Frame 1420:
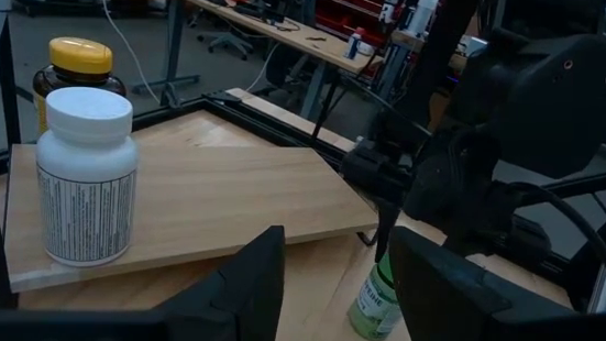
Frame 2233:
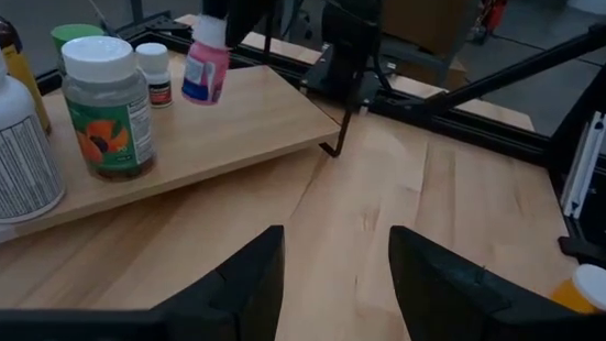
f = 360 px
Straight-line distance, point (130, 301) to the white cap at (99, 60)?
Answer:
~19.2 centimetres
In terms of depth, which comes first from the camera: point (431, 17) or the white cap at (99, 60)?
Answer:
the white cap at (99, 60)
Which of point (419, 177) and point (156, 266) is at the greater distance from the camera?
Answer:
point (419, 177)
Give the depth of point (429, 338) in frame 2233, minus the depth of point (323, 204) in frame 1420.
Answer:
-39.1 centimetres
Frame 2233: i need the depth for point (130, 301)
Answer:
~29.3 centimetres
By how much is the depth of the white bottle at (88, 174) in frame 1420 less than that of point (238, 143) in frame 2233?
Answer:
16.6 centimetres
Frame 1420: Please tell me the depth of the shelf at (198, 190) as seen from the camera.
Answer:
~41.3 centimetres
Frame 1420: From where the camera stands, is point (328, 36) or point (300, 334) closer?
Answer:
point (300, 334)
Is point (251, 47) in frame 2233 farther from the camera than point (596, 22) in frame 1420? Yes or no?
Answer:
yes
